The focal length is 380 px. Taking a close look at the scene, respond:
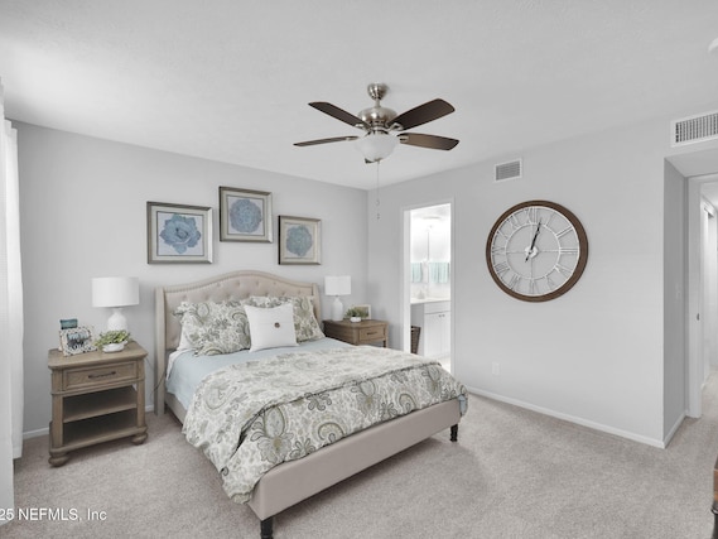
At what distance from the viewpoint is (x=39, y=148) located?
10.4ft

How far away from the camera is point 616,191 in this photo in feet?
9.90

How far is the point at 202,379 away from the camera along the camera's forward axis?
2.69 metres

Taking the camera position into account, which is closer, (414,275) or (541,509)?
(541,509)

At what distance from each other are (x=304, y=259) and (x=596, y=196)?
10.2ft

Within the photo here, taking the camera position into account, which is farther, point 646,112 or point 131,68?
point 646,112

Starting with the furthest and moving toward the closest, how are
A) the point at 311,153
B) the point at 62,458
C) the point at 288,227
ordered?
the point at 288,227
the point at 311,153
the point at 62,458

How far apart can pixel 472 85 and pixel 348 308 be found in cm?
333

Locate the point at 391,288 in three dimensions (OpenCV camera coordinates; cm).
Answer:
(44, 25, 503)

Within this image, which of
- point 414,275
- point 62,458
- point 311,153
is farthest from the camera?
point 414,275

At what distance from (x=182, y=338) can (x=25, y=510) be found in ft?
4.92

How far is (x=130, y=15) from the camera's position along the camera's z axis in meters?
1.78

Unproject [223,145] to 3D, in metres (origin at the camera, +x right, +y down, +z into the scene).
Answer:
(-1.23, -1.13, 3.55)

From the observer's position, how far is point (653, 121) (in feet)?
9.21

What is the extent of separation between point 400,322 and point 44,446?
3591mm

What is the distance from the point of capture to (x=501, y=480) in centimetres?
243

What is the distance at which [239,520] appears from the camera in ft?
6.90

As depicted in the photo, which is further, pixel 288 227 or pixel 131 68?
pixel 288 227

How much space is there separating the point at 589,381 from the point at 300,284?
3.09 meters

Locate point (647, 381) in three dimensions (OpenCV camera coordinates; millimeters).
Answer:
(2234, 867, 2888)

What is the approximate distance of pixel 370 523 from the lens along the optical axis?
81.0 inches

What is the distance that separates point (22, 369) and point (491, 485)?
332 centimetres

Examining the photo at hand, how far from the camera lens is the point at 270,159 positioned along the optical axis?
3.99 m
